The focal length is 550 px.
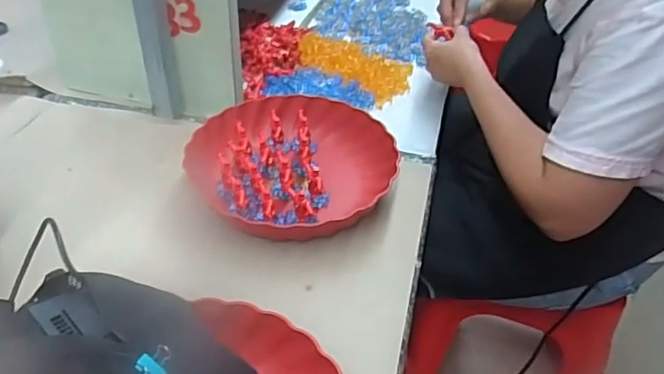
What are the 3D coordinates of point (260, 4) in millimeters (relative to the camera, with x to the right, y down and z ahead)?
(-134, -340, 1023)

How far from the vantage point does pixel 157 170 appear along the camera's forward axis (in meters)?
0.677

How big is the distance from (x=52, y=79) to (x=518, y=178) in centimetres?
69.4

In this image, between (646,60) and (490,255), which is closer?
(646,60)

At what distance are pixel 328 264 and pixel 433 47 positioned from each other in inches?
13.73

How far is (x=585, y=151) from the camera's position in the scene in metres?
0.582

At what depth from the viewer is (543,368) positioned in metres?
1.040

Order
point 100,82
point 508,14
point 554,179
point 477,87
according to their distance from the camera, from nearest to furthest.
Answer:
point 554,179 < point 477,87 < point 100,82 < point 508,14

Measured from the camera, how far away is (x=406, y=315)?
1.739 ft

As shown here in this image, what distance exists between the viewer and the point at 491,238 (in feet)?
2.688

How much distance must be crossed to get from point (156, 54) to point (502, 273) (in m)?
0.570

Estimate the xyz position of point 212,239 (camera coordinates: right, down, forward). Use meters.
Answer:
(-0.134, 0.059, 0.602)

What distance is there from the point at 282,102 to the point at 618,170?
39.3 cm

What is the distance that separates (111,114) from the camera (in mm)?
774

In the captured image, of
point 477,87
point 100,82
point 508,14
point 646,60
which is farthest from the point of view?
point 508,14

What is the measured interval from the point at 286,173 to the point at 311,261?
0.342 ft

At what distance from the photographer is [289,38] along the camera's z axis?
2.894 ft

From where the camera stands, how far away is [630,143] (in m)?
0.570

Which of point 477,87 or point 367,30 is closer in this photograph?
point 477,87

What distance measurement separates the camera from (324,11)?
1.053 m

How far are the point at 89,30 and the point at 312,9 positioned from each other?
425 mm

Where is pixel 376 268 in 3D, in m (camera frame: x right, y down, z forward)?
(0.046, 0.087, 0.582)
